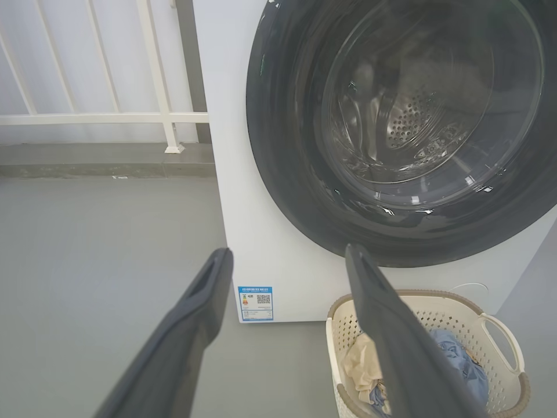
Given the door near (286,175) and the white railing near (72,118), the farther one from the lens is the white railing.
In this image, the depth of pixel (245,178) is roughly 0.411 meters.
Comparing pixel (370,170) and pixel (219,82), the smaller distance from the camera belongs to pixel (219,82).
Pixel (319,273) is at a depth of 0.511 meters.
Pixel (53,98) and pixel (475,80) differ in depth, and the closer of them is pixel (475,80).
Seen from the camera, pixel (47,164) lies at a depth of 1.065 meters.
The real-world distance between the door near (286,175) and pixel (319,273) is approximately 0.214 meters.
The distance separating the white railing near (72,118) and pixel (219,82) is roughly 0.990 meters.
